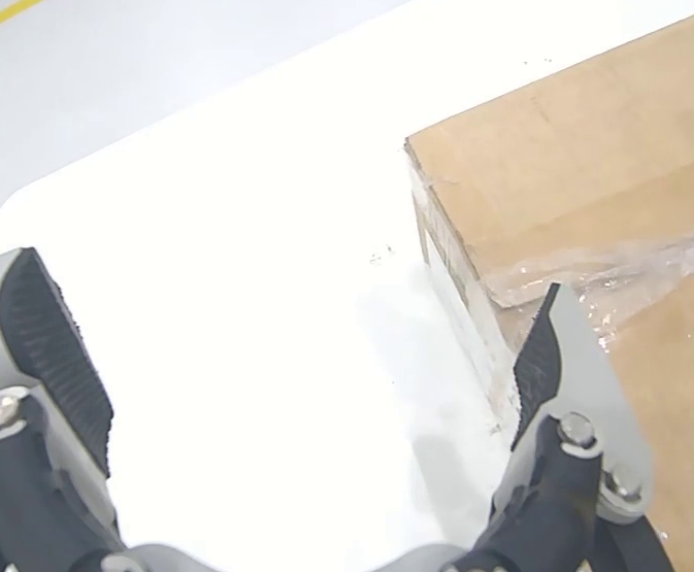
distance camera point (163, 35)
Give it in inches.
62.7 in.

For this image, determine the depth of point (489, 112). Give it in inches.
11.1 in.

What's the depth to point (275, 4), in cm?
154.7 cm.

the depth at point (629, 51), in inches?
11.0 in.

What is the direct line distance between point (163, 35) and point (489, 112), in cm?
167.3 cm.

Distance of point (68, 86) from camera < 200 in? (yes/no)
Yes.

